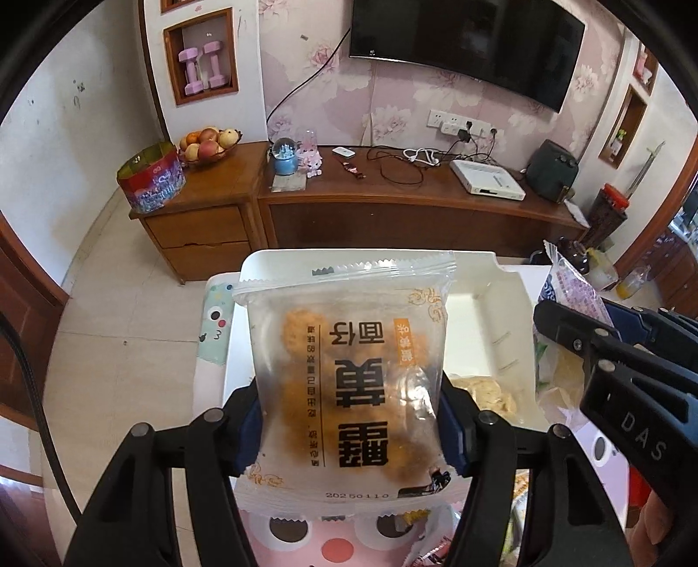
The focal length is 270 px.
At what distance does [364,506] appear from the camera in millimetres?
77

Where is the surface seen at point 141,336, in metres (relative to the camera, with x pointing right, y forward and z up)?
(-0.949, 0.957, -0.186)

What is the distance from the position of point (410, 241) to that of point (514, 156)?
841 mm

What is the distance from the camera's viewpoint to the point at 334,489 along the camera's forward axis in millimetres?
76

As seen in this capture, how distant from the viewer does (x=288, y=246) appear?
3.847 feet

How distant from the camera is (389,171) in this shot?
103.5cm

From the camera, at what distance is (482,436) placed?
0.213 ft

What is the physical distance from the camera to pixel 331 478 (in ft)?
0.252

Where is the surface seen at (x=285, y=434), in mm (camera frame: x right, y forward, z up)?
(-21, 82, -48)

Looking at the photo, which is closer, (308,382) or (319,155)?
(308,382)

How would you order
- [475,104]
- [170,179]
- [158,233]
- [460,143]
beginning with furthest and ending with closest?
[460,143], [475,104], [158,233], [170,179]

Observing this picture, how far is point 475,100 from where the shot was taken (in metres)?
0.897

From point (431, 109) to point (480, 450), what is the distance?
1.323 meters

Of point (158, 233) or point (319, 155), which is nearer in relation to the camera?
point (158, 233)

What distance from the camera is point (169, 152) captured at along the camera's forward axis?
2.071 feet

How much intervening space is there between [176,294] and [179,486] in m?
0.849

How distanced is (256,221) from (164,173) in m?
0.382
